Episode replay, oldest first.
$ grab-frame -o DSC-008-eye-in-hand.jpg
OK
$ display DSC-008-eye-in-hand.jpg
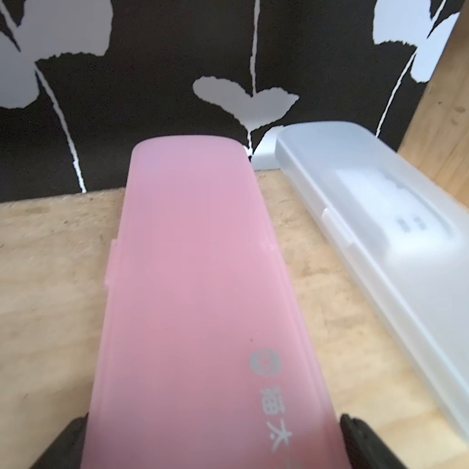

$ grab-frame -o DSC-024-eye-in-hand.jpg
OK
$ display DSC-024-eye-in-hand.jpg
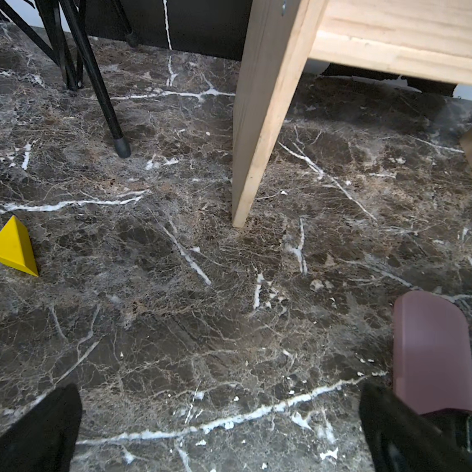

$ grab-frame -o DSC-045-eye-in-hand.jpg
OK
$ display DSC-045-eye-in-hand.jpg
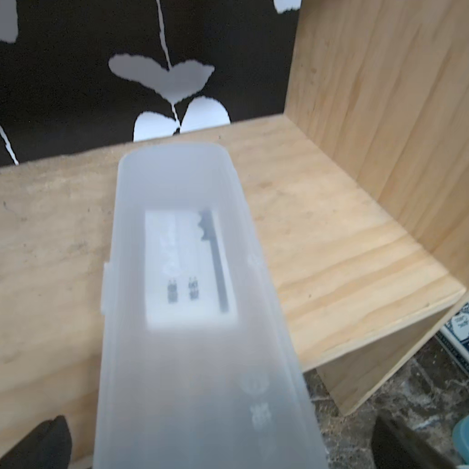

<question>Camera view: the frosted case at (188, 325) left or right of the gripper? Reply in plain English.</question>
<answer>Left.</answer>
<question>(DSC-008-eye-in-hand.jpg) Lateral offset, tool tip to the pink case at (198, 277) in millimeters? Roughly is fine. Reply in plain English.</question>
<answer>11 millimetres to the left, roughly.</answer>
